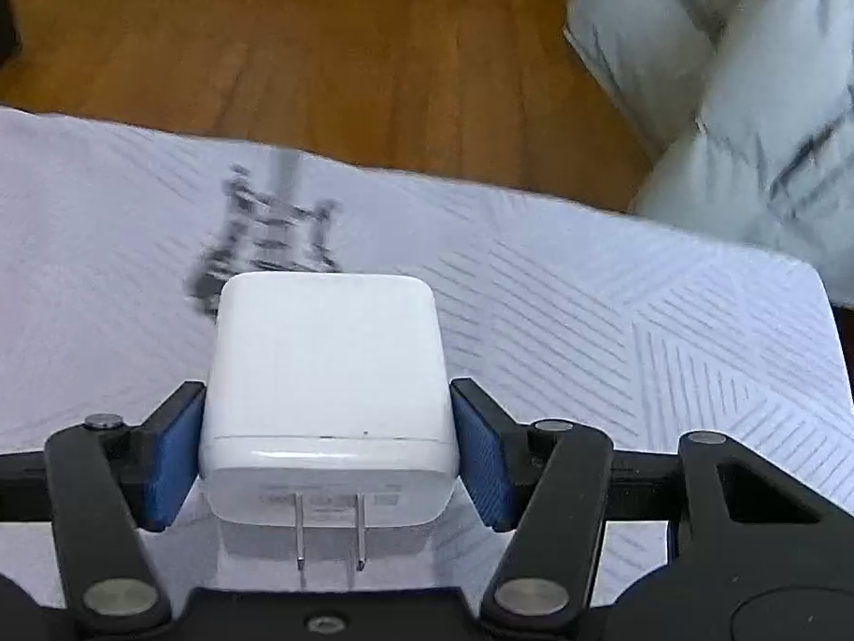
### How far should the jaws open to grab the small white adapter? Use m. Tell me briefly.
Probably around 0.044 metres.

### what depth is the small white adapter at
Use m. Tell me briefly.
Roughly 0.121 metres from the viewpoint.

